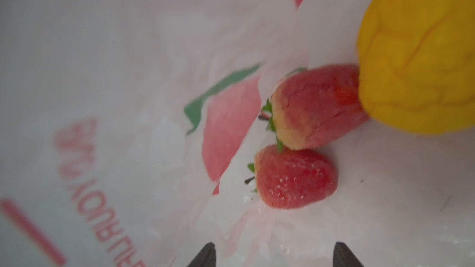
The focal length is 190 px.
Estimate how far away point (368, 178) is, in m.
0.130
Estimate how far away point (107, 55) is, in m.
0.247
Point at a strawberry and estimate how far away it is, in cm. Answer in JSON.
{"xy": [295, 179], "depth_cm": 12.6}
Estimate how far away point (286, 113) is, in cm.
10.9
